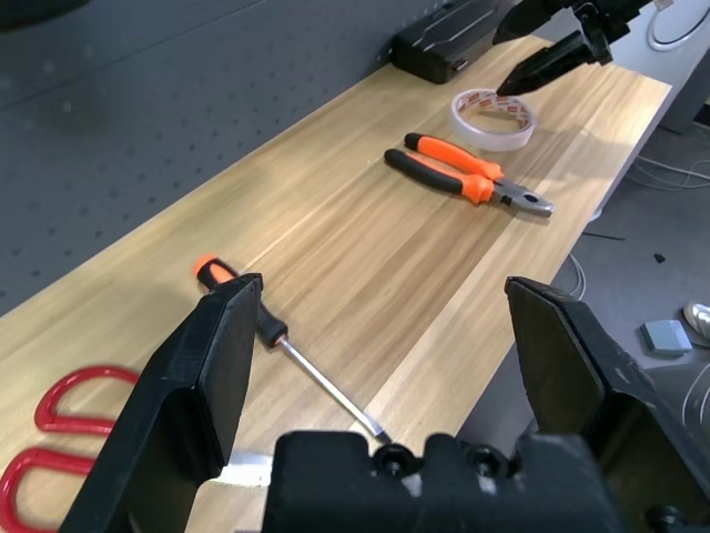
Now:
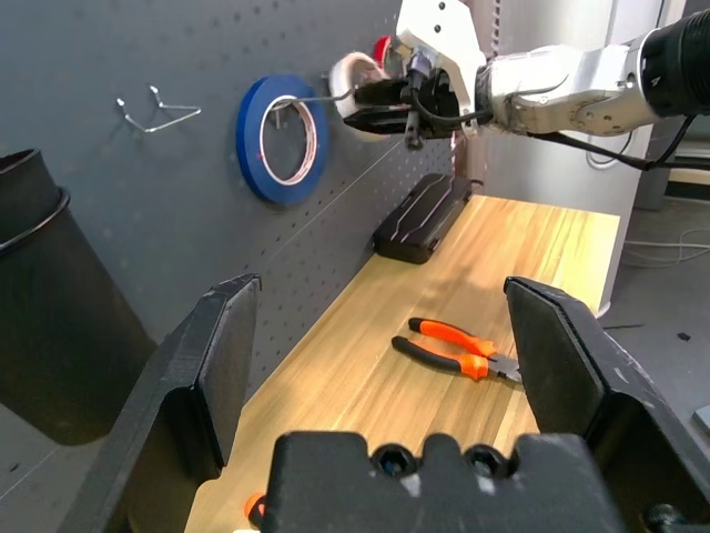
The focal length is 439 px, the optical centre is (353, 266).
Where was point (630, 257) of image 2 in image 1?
[637, 172]
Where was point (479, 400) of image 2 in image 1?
[472, 222]
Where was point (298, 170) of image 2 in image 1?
out of view
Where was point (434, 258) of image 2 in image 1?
[455, 81]
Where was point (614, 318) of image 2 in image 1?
[600, 226]
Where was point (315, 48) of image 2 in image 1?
out of view
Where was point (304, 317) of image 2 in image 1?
[296, 101]
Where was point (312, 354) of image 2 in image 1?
[297, 145]
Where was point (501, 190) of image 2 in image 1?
hidden
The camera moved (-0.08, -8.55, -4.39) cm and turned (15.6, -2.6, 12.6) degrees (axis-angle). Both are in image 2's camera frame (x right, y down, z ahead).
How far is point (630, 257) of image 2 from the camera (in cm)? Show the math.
Same point in image 1: (637, 172)
Lens distortion: small
With the camera's turn undone = (637, 172) rotated by (-15.6, 2.6, -12.6) degrees = (640, 230)
Shift in y = 230 - 257 = -27 px
Pixels from centre = 230 - 266 = -36 px
Depth = (focal length × move down - pixels from centre × move ahead) / shift = (439 × (-8.55) - (-36) × (-4.39)) / (-27) = (-3753.45 - 158.04) / (-27) = -3911.49 / (-27) = 144.9 cm
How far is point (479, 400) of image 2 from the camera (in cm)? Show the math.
Same point in image 1: (472, 222)
Lens distortion: small
With the camera's turn undone = (472, 222) rotated by (-15.6, 2.6, -12.6) degrees = (494, 314)
Shift in y = 314 - 400 = -86 px
Pixels from centre = 314 - 266 = 48 px
Depth = (focal length × move down - pixels from centre × move ahead) / shift = (439 × (-8.55) - 48 × (-4.39)) / (-86) = (-3753.45 - (-210.72)) / (-86) = -3542.73 / (-86) = 41.2 cm
